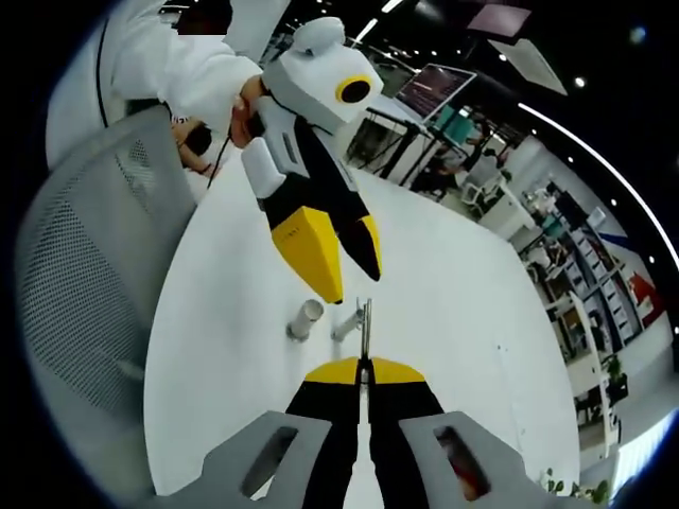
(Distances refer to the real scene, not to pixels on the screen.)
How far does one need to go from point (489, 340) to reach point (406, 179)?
1779 mm

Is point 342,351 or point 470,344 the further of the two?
point 470,344

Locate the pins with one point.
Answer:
(366, 331)

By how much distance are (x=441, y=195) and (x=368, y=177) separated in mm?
2250

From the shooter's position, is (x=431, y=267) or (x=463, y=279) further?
(x=463, y=279)

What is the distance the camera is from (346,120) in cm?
15.5

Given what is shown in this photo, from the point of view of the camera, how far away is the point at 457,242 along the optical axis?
58.3 centimetres

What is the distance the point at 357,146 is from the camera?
1.974 meters

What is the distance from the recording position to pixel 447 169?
2023mm

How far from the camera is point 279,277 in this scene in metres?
0.272

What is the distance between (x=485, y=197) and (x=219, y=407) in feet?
12.648

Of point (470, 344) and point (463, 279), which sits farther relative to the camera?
point (463, 279)

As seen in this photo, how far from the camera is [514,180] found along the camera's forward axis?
4083mm

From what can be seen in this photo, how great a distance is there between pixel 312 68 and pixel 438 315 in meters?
0.379

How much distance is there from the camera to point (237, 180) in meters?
0.343

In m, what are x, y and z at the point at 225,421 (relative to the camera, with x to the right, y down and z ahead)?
(-0.118, 0.149, 0.143)

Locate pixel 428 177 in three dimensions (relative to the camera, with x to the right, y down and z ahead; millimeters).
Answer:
(755, -841, 2106)

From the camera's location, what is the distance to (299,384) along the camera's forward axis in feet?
0.666
